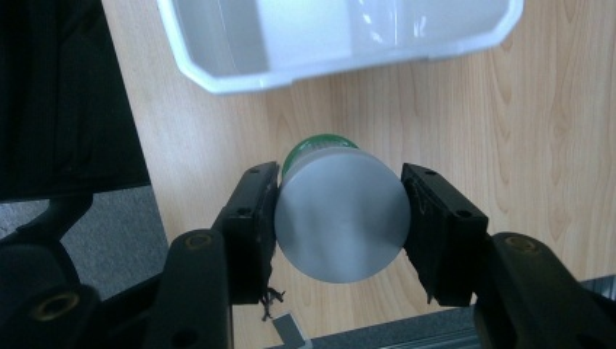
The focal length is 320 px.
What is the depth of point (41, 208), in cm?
79.6
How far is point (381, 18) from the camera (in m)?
0.276
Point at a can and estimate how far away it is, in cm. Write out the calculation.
Pixel: (339, 214)
Endpoints: (331, 282), (354, 145)
Apparent size = sqrt((354 - 331)^2 + (282 - 145)^2) = 139 px
True size: about 4.1 cm
Distance from the camera = focal length * true size / apparent size = 320 * 4.1 / 139 = 9.4 cm
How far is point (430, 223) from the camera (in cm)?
8.1
